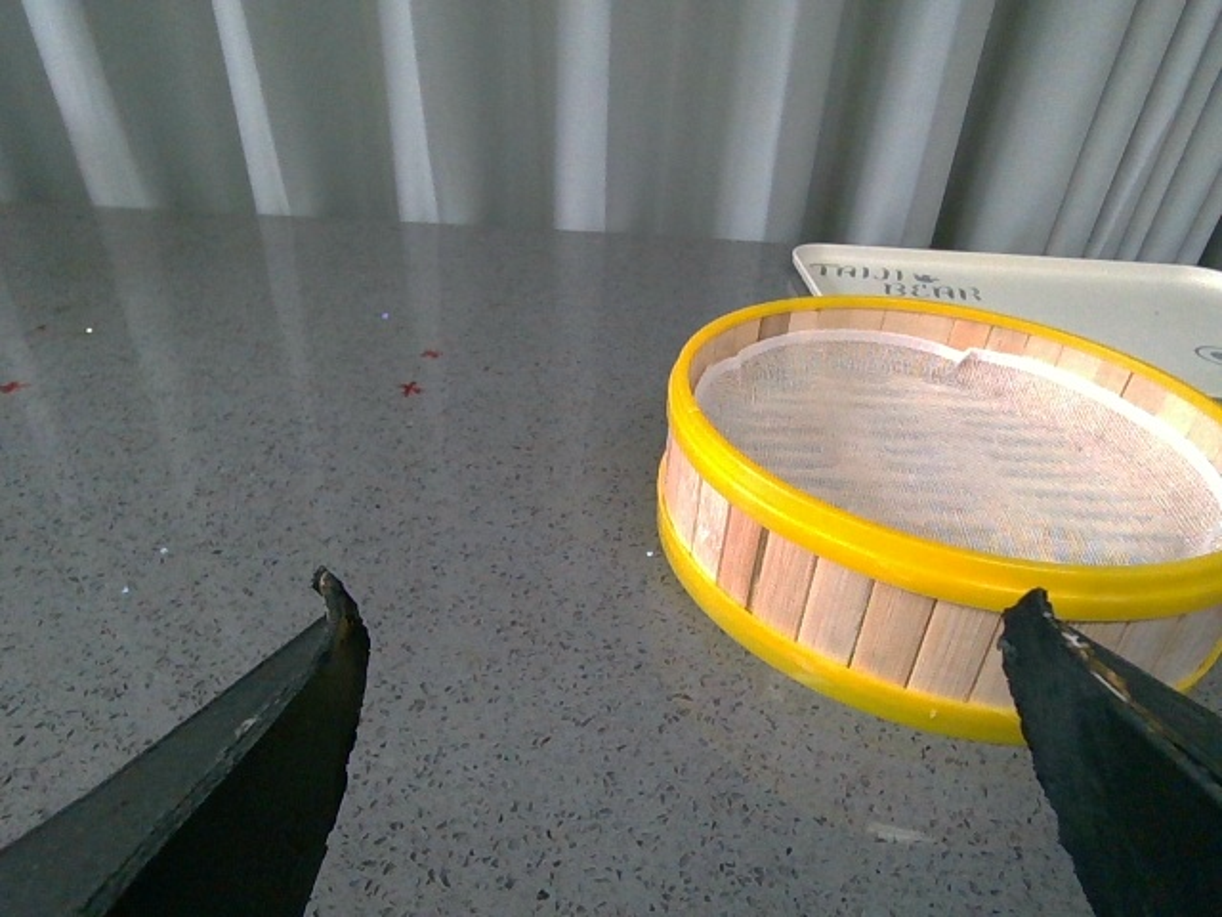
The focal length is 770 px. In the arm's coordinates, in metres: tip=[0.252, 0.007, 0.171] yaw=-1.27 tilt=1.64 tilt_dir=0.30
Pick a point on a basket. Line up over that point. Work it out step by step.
Basket: pixel (875, 610)
Where the gripper would land: below the picture
Error right in the picture ~ 0.073 m
Error up in the picture ~ 0.104 m
Picture right, in the arm's axes = (cos(yaw), sin(yaw)) = (cos(-1.27), sin(-1.27)) = (0.296, -0.955)
Picture up, in the arm's axes = (-sin(yaw), cos(yaw)) = (0.955, 0.296)
Move = error right * picture right + error up * picture up = 0.073 * (0.296, -0.955) + 0.104 * (0.955, 0.296) = (0.121, -0.039) m
Goal = tip + move = (0.252, 0.007) + (0.121, -0.039) = (0.373, -0.032) m
Length of the move = sqrt(0.121**2 + (-0.039)**2) = 0.127 m
Lined up already (within 0.02 m)? 0.127 >= 0.02, so no
